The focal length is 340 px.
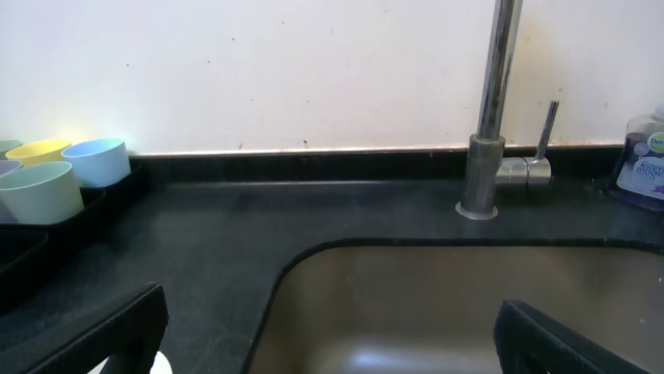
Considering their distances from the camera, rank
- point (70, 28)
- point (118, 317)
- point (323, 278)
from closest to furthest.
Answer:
point (118, 317), point (323, 278), point (70, 28)

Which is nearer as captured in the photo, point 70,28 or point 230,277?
point 230,277

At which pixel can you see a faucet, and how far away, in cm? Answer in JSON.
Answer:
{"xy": [493, 114], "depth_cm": 35.8}

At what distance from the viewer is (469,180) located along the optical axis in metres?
0.394

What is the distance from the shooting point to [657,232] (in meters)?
0.362

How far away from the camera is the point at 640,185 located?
0.400 metres

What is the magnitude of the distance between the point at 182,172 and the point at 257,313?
1.044ft

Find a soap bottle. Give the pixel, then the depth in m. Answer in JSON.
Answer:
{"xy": [642, 161], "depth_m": 0.393}

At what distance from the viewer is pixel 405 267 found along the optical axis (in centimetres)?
39.3

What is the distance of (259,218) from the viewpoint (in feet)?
1.437

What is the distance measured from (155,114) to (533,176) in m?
0.514

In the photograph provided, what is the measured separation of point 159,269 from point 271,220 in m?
0.137

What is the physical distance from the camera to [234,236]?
0.407 meters

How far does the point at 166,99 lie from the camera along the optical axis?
19.34 inches

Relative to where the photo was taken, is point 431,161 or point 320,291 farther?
point 431,161

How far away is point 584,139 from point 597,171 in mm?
48

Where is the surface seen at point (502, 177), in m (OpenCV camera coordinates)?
(0.194, -0.015, 0.382)

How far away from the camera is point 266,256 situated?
1.216 feet

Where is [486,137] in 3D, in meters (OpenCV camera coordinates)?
(0.169, -0.057, 0.369)
